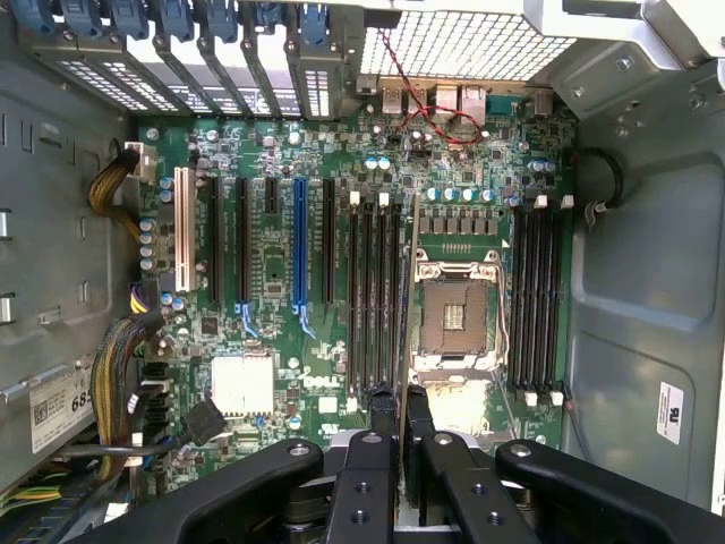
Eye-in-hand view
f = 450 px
pixel of the motherboard ... (317, 339)
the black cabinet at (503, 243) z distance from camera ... not in view
the point at (489, 410) depth from viewpoint ... 35 cm
distance camera to the empty processor socket ... 34 cm
